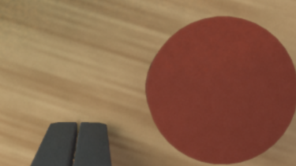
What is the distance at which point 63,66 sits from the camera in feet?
0.38

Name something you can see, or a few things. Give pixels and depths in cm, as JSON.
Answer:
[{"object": "cylinder", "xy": [222, 90], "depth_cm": 8.9}]

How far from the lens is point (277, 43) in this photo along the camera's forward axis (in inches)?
3.50

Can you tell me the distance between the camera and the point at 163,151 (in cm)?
11.6

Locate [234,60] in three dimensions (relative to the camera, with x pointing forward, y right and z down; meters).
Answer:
(0.089, 0.018, -0.005)

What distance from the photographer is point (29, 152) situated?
11.5 centimetres

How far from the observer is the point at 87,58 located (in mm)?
115

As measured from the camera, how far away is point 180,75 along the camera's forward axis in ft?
0.29

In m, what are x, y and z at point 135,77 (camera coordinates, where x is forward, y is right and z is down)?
(0.116, -0.004, -0.002)

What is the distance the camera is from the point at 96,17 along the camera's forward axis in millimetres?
115

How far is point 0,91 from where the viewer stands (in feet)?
0.38
